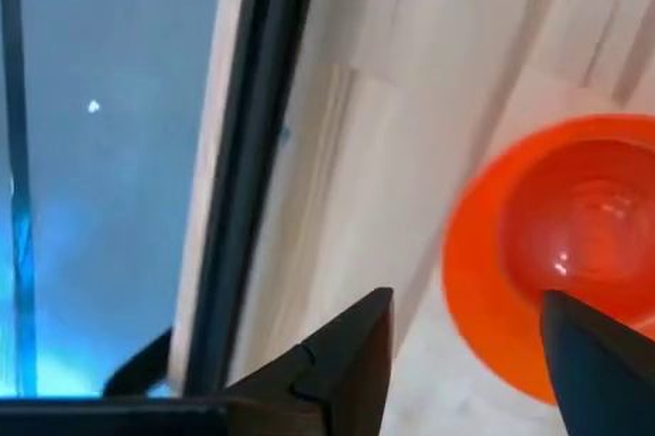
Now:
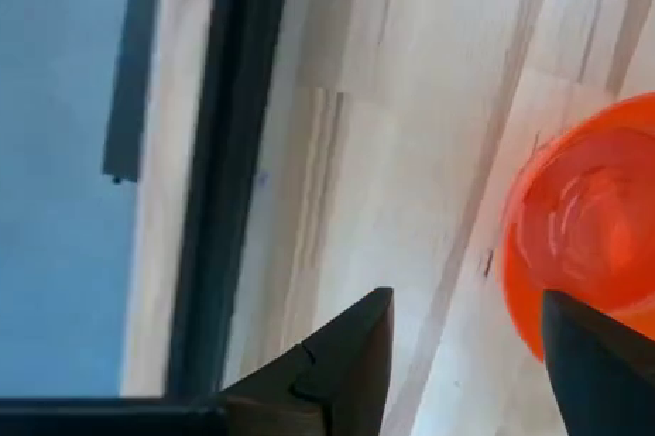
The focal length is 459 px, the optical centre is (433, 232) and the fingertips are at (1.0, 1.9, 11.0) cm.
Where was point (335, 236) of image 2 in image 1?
[335, 203]
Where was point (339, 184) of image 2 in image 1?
[345, 150]
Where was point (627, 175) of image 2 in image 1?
[628, 190]
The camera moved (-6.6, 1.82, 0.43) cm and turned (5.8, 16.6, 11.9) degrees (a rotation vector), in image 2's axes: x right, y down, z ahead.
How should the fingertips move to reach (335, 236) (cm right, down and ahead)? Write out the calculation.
Match in image 1: (335, 203)
Lens distortion: small
With the camera's turn undone = (335, 203) rotated by (-5.8, -16.6, -11.9) degrees = (183, 287)
Parallax in x = 183 − 335 = -152 px
Pixels from centre = 183 − 433 = -250 px
Depth = (focal length × move right − pixels from centre × move ahead) ÷ parallax = (459 × (-6.6) − (-250) × 0.43) ÷ (-152) = (-3029.4 − (-107.5)) ÷ (-152) = -2921.9 ÷ (-152) = 19.2 cm
Right of the camera = (x − centre x) × depth ÷ focal length = (335 − 433) × 19.2 ÷ 459 = -4.1 cm
Down from the camera = (y − centre y) × depth ÷ focal length = (236 − 232) × 19.2 ÷ 459 = 0.2 cm
Offset = (right, down, depth) − fingertips = (-4.1, 0.2, 19.2) − (1.0, 1.9, 11.0) = (-5.1, -1.7, 8.2) cm
Would the fingertips close on that exact spot? no
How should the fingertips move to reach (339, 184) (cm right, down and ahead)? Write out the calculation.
Match in image 1: (345, 150)
Lens distortion: small
With the camera's turn undone = (345, 150) rotated by (-5.8, -16.6, -11.9) degrees = (185, 227)
Parallax in x = 185 − 339 = -154 px
Pixels from centre = 185 − 433 = -248 px
Depth = (focal length × move right − pixels from centre × move ahead) ÷ parallax = (459 × (-6.6) − (-248) × 0.43) ÷ (-154) = (-3029.4 − (-106.64)) ÷ (-154) = -2922.76 ÷ (-154) = 19.0 cm
Right of the camera = (x − centre x) × depth ÷ focal length = (339 − 433) × 19.0 ÷ 459 = -3.9 cm
Down from the camera = (y − centre y) × depth ÷ focal length = (184 − 232) × 19.0 ÷ 459 = -2.0 cm
Offset = (right, down, depth) − fingertips = (-3.9, -2.0, 19.0) − (1.0, 1.9, 11.0) = (-4.9, -3.9, 8.0) cm
Would the fingertips close on that exact spot? no
